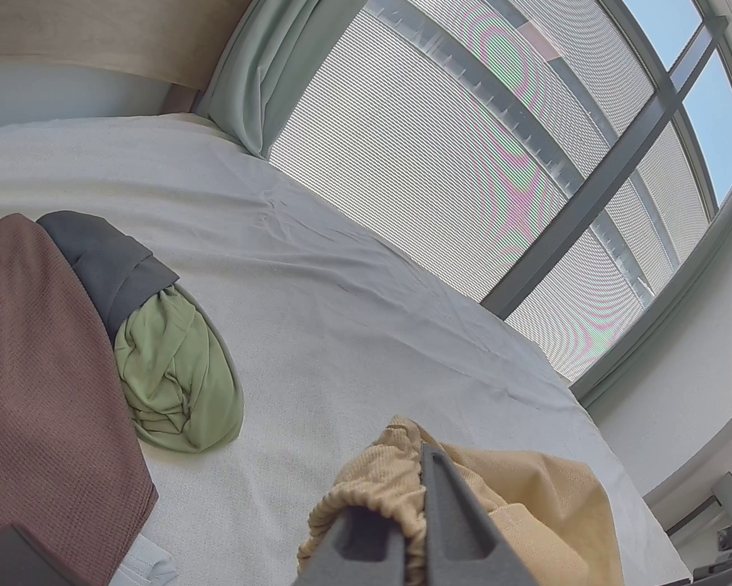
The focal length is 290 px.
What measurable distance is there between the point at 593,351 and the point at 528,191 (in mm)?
1228

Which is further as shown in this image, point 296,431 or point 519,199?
point 519,199

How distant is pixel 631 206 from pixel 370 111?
4.695 feet

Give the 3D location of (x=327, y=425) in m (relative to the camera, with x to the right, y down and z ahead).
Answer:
(-0.043, 0.137, 0.288)

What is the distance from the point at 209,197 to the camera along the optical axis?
50.1 centimetres

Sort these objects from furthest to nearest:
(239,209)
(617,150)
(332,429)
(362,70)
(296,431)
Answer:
(617,150) > (362,70) > (239,209) > (332,429) > (296,431)

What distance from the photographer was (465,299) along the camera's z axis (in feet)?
3.99

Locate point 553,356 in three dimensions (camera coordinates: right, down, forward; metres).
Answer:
(1.175, 0.401, 1.563)

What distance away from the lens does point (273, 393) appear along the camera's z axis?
0.28 meters

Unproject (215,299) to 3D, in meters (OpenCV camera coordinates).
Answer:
(-0.180, 0.007, 0.329)

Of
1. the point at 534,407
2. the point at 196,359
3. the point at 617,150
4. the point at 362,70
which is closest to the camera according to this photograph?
the point at 196,359

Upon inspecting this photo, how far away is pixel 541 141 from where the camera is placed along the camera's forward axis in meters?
1.09

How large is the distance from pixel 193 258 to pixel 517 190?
1.34 m

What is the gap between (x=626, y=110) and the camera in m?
0.98

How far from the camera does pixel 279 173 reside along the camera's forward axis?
3.187ft

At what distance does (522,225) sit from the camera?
1.29 m

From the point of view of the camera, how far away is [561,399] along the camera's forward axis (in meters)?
0.91

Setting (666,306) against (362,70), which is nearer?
(362,70)

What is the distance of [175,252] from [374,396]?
1.032ft

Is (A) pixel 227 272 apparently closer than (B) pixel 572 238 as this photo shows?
Yes

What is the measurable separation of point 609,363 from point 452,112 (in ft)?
5.75

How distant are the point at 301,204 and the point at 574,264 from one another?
1352mm

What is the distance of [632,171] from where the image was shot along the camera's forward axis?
1.01 metres
